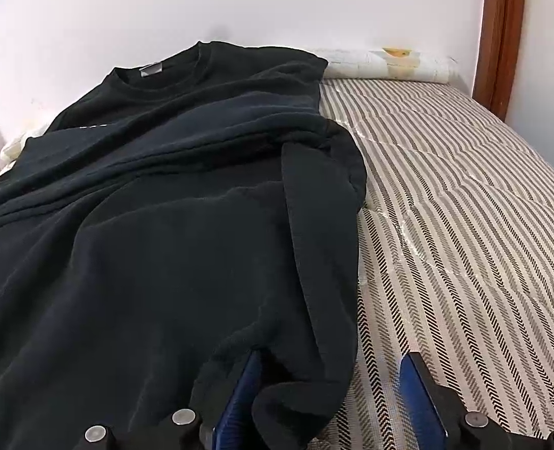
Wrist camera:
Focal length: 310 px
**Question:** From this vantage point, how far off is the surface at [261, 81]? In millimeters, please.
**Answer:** It's 323 mm away.

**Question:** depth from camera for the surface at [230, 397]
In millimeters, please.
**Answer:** 78 mm or so.

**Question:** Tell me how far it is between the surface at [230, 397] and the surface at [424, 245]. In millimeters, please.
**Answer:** Straight line: 130 mm.

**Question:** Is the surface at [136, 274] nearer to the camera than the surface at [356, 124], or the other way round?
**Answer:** The surface at [136, 274].

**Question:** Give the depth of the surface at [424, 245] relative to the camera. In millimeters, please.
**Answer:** Roughly 158 mm.

